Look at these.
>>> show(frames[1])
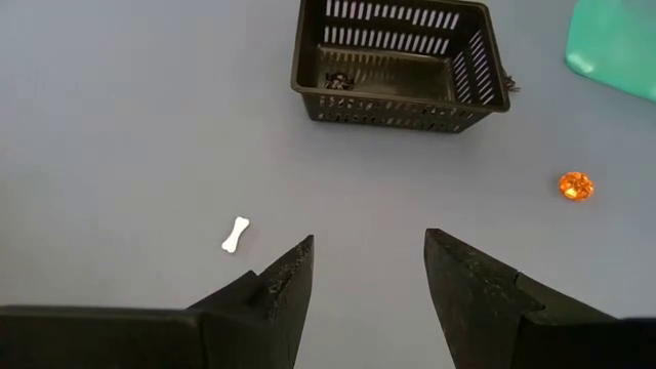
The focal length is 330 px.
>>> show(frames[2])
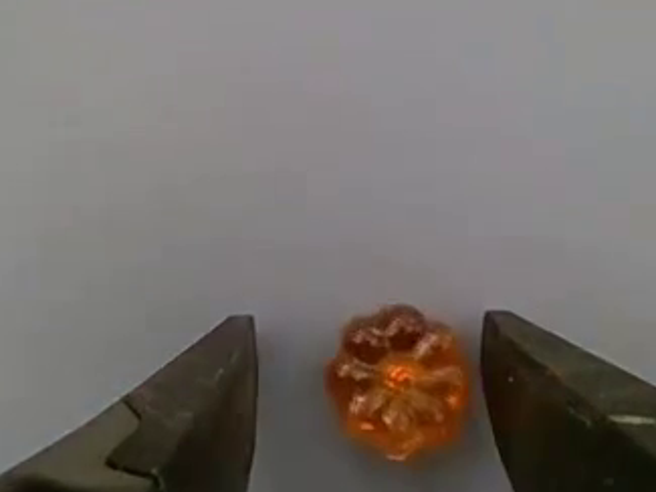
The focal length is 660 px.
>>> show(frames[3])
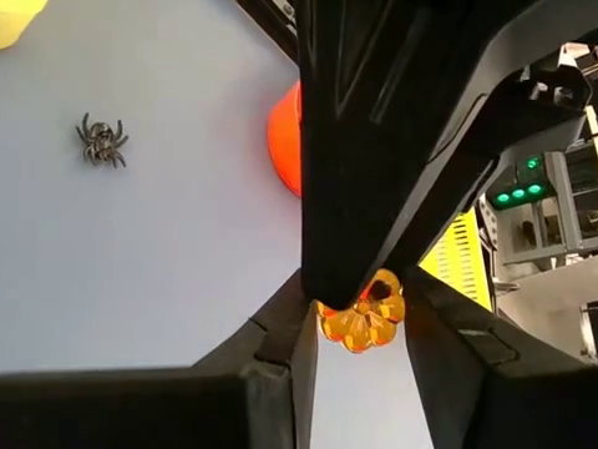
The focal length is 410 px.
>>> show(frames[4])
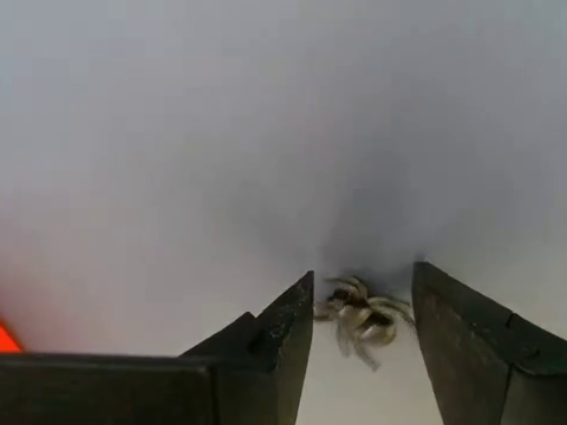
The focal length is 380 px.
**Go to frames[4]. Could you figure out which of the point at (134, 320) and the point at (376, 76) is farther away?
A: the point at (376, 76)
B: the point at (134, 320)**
B

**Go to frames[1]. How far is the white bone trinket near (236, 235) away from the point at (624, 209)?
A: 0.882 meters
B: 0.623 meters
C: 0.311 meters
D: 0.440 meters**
C

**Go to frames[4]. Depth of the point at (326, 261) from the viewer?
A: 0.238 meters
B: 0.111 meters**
B

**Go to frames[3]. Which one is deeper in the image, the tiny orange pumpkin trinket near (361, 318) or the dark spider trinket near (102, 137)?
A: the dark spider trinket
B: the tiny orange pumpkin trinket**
A

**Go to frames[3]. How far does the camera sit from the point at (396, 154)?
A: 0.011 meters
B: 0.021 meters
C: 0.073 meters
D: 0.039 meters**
C

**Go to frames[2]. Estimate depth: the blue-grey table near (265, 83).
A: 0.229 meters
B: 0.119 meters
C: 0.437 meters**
B

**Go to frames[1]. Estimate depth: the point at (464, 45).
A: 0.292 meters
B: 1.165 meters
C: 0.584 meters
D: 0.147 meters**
A

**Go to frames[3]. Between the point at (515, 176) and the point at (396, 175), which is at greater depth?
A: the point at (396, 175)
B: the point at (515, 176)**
B

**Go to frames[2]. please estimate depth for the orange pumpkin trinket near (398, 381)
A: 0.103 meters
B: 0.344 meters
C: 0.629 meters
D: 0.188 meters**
A

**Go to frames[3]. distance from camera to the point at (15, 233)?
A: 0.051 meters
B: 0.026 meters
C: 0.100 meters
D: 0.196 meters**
D

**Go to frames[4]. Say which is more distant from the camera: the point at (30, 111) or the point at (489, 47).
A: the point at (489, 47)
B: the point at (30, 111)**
B

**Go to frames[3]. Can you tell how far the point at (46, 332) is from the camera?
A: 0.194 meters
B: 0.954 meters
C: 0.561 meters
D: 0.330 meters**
A

